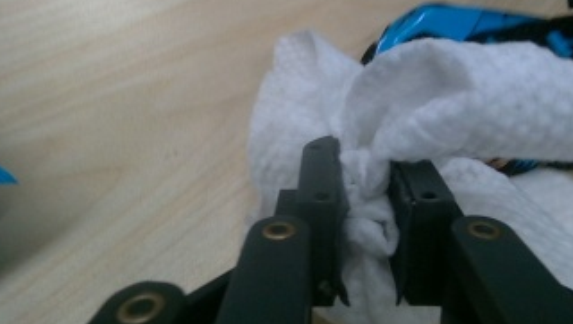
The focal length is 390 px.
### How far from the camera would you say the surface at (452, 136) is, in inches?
2.8 in

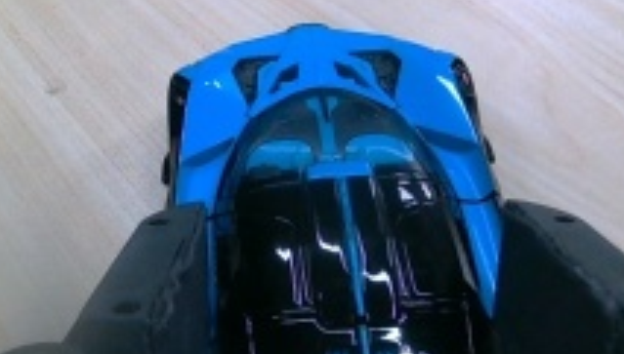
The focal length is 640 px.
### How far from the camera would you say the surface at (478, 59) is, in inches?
7.0 in

